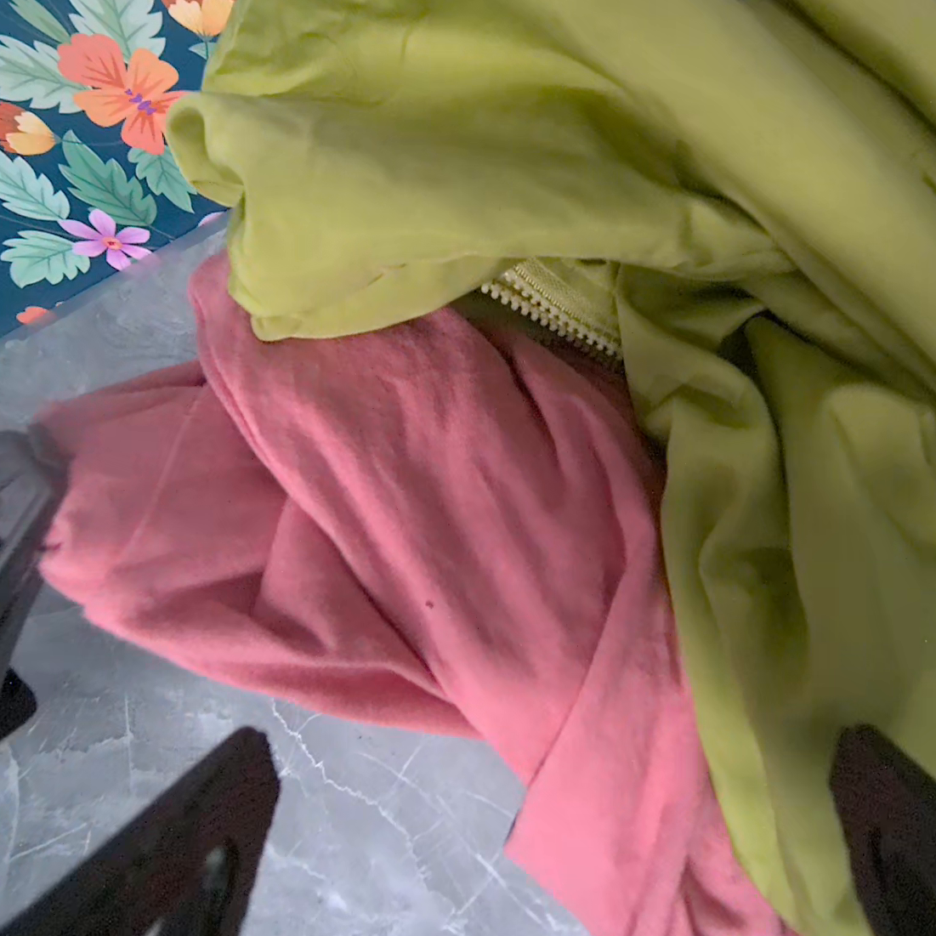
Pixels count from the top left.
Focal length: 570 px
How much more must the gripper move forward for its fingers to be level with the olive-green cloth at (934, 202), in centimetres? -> Roughly 5.2 centimetres.
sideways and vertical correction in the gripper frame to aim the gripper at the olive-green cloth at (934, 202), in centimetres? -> 7.4 centimetres right / 7.5 centimetres up.
